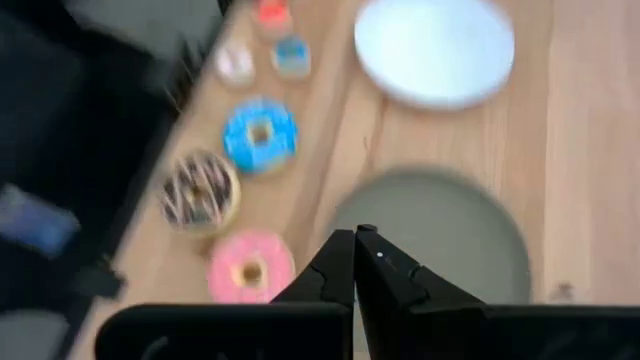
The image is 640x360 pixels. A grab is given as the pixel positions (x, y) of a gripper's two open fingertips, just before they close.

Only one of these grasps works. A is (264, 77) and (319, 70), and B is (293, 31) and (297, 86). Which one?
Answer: B

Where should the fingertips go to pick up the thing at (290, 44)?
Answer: [[263, 61], [317, 55]]

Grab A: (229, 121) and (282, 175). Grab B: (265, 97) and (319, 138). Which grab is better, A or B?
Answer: A

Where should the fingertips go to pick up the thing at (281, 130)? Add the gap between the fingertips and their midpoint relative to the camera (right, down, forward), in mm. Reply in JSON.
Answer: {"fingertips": [[222, 156], [300, 128]], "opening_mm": 90, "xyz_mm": [-64, -43, 356]}

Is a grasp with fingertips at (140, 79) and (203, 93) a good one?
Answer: Yes

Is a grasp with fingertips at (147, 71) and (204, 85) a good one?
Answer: Yes

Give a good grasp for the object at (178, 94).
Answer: [[138, 80], [211, 65]]

